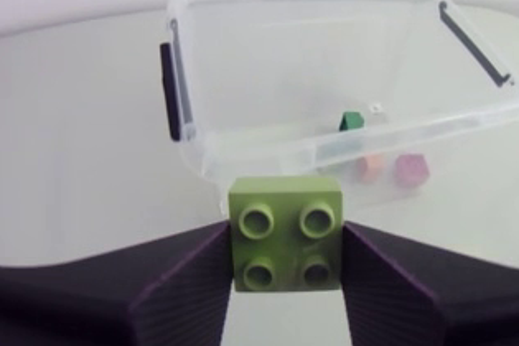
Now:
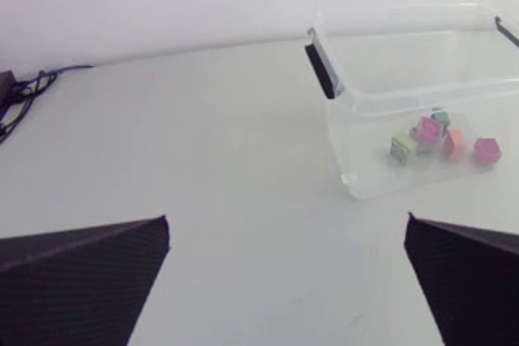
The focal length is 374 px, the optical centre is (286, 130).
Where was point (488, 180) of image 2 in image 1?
[412, 210]
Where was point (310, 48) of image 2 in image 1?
[165, 49]
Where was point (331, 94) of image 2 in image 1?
[178, 135]
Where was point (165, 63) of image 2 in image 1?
[38, 40]
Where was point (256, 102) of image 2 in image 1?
[128, 96]
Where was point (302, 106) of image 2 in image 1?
hidden
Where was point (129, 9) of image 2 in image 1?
out of view
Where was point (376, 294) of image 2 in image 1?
out of view
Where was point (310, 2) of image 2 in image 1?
out of view
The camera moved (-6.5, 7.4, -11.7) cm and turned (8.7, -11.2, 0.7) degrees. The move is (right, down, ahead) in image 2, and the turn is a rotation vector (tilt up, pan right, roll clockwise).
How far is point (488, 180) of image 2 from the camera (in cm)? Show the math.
In image 1: (412, 210)
Lens distortion: too large to triangulate
Depth ≈ 46.0 cm
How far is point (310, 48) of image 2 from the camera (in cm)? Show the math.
In image 1: (165, 49)
Lens distortion: too large to triangulate
Depth ≈ 42.2 cm
